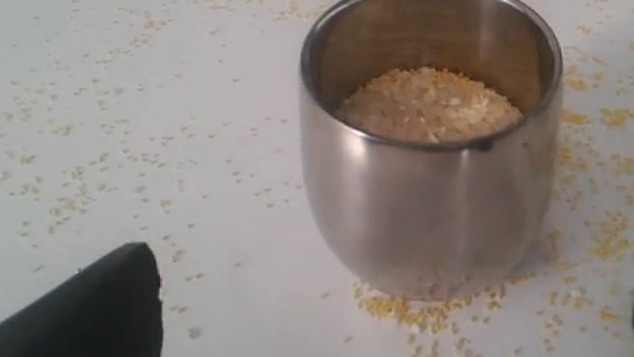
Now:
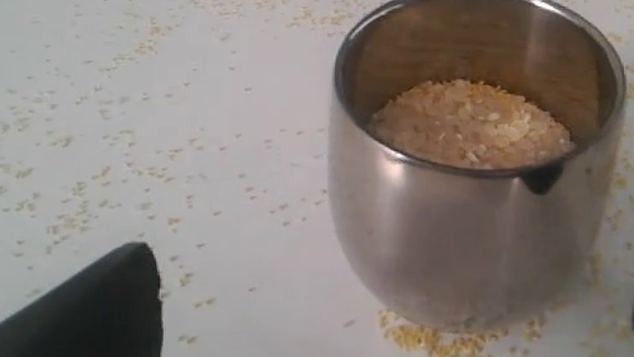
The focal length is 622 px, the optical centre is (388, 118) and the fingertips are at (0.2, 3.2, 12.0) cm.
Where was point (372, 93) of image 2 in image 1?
[340, 80]
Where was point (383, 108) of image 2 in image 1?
[354, 94]
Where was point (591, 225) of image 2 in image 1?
[539, 199]
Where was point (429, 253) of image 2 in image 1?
[392, 224]
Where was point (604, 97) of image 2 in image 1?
[543, 78]
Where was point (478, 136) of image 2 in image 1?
[440, 119]
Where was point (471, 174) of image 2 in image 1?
[424, 148]
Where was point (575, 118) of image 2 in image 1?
[528, 103]
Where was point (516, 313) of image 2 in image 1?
[475, 280]
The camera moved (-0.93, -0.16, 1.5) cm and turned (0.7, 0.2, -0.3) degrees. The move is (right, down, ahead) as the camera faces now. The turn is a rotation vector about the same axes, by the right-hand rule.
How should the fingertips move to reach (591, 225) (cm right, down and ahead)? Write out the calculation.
Same point in image 1: (539, 199)
Lens distortion: small
With the camera's turn undone = (539, 199) rotated by (-0.7, -0.2, 0.3) degrees = (537, 207)
Shift in x = 537 − 591 = -54 px
Pixels from centre = 537 − 388 = 149 px
Depth = (focal length × move right − pixels from centre × move ahead) ÷ shift = (622 × (-0.93) − 149 × 1.5) ÷ (-54) = (-578.46 − 223.5) ÷ (-54) = -801.96 ÷ (-54) = 14.9 cm
Right of the camera = (x − centre x) × depth ÷ focal length = (591 − 388) × 14.9 ÷ 622 = 4.9 cm
Down from the camera = (y − centre y) × depth ÷ focal length = (225 − 118) × 14.9 ÷ 622 = 2.6 cm
Offset = (right, down, depth) − fingertips = (4.9, 2.6, 14.9) − (0.2, 3.2, 12.0) = (4.7, -0.6, 2.9) cm
Would the fingertips close on that exact spot? no
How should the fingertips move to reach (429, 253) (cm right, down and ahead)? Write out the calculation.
Same point in image 1: (392, 224)
Lens distortion: small
With the camera's turn undone = (392, 224) rotated by (-0.7, -0.2, 0.3) degrees = (389, 232)
Shift in x = 389 − 429 = -40 px
Pixels from centre = 389 − 388 = 1 px
Depth = (focal length × move right − pixels from centre × move ahead) ÷ shift = (622 × (-0.93) − 1 × 1.5) ÷ (-40) = (-578.46 − 1.5) ÷ (-40) = -579.96 ÷ (-40) = 14.5 cm
Right of the camera = (x − centre x) × depth ÷ focal length = (429 − 388) × 14.5 ÷ 622 = 1.0 cm
Down from the camera = (y − centre y) × depth ÷ focal length = (253 − 118) × 14.5 ÷ 622 = 3.1 cm
Offset = (right, down, depth) − fingertips = (1.0, 3.1, 14.5) − (0.2, 3.2, 12.0) = (0.8, -0.1, 2.5) cm
Would the fingertips close on that exact spot? no
